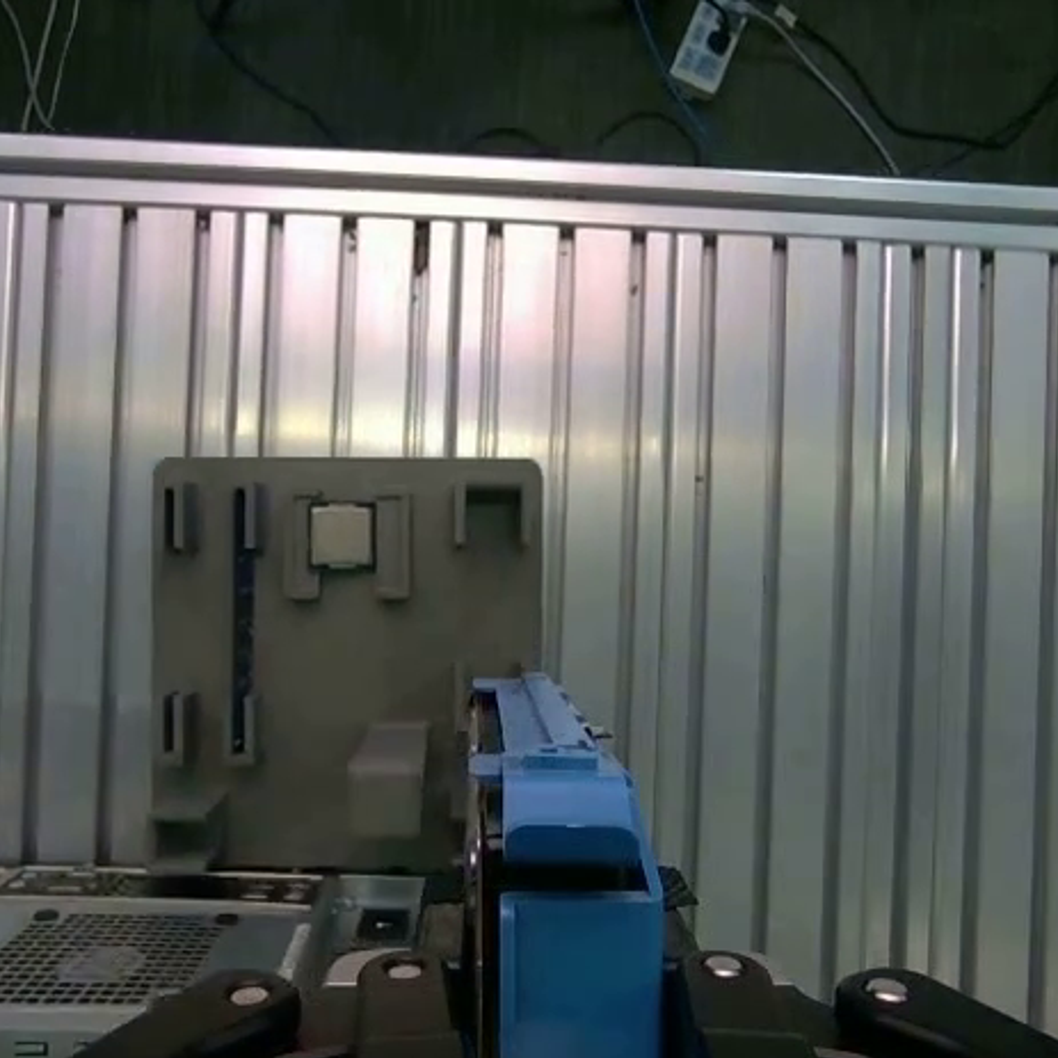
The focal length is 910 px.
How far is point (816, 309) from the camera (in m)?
0.508
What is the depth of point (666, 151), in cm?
136.8
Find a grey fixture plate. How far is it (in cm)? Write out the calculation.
Location: (348, 643)
Opposite edges: (346, 460), (346, 869)
Size in pixels = 869 − 460 = 409 px
True size ≈ 21.9 cm
Distance from the camera = focal length × true size ÷ size in pixels = 910 × 21.9 ÷ 409 = 48.7 cm
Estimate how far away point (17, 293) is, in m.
0.494
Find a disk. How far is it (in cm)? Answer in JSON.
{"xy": [556, 837], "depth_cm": 11.8}
